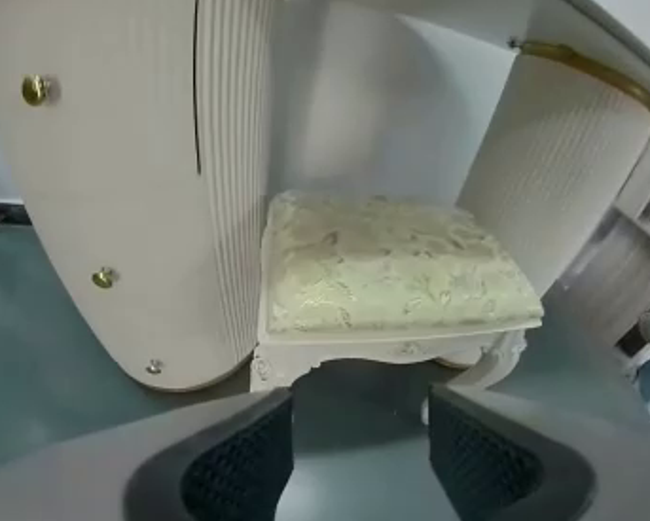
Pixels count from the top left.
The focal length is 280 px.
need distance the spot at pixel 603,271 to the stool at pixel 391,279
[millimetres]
1085 millimeters.
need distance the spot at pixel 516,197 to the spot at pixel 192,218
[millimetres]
468 millimeters.
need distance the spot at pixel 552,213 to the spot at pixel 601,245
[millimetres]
804 millimeters.
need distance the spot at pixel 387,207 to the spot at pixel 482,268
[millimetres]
155 millimeters.
